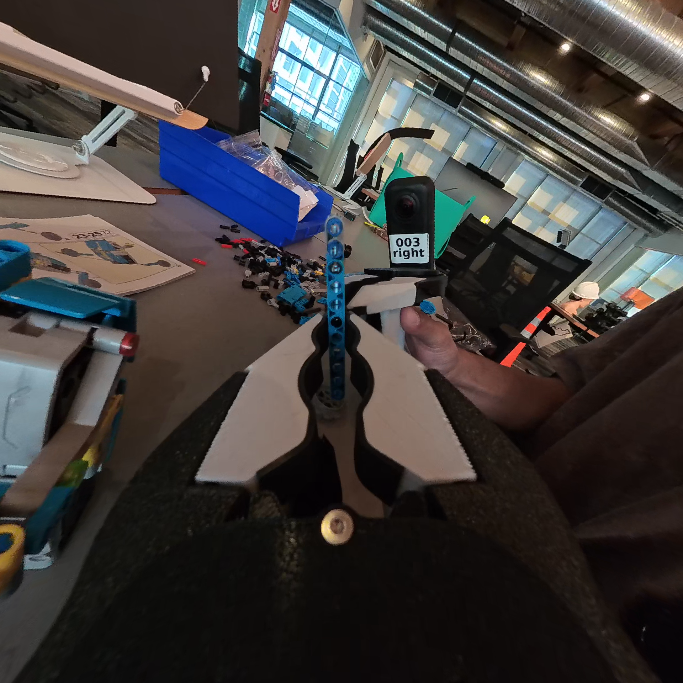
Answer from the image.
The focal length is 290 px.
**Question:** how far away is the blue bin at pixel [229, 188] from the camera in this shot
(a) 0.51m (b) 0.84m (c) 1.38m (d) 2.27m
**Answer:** (a)

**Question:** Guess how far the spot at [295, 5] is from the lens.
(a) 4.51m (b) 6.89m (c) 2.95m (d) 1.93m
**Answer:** (a)

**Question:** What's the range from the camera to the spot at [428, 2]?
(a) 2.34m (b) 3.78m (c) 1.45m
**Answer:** (b)

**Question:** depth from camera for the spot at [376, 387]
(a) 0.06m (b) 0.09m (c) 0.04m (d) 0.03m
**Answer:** (b)

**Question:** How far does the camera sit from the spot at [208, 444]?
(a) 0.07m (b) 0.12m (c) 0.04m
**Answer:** (a)

